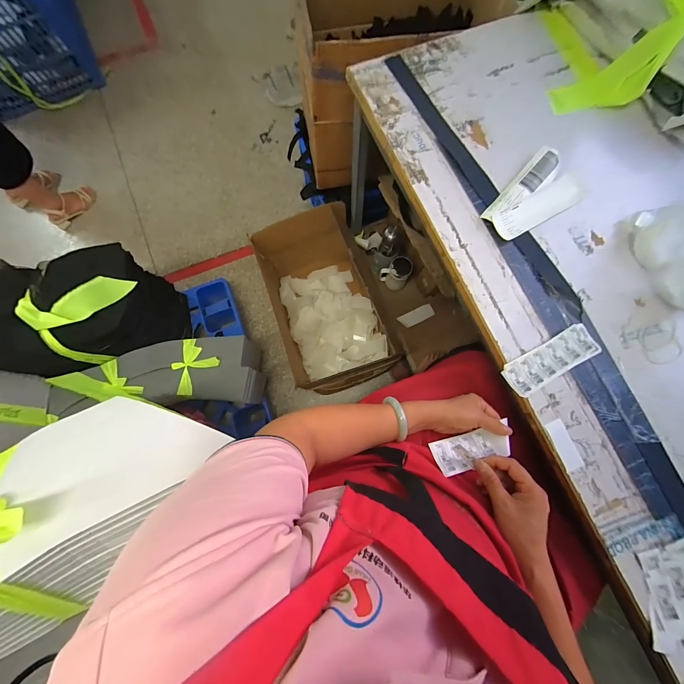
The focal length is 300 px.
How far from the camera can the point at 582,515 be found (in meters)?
0.45

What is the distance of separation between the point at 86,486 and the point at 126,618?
0.49 m

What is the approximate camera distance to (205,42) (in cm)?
172.5

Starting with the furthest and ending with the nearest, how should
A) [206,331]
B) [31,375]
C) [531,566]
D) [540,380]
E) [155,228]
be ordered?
1. [155,228]
2. [206,331]
3. [31,375]
4. [540,380]
5. [531,566]

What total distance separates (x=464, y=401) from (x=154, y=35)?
2405 mm

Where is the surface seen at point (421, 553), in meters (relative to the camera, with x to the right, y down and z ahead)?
(0.063, 0.169, 0.237)

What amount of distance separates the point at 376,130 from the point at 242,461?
25.57 inches

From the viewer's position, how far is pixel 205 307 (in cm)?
115.1

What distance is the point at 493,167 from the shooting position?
22.44 inches

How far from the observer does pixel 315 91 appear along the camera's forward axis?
73.3cm

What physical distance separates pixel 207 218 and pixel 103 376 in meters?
0.82

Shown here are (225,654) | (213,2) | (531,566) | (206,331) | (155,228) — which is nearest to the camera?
(225,654)

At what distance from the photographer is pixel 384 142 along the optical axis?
0.59m

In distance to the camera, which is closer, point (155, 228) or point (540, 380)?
point (540, 380)

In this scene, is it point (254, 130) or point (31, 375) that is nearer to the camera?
point (31, 375)

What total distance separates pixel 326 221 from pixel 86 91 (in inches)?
62.84

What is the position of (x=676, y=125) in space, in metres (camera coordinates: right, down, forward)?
(0.620, -0.400, 0.550)

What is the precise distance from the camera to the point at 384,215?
3.686 ft

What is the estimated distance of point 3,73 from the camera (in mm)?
1314

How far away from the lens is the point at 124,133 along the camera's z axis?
4.768 feet

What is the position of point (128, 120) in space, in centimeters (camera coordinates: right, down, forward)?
(-105.2, -109.3, 146.4)

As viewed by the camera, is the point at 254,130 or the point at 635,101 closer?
the point at 635,101

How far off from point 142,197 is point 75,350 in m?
0.97
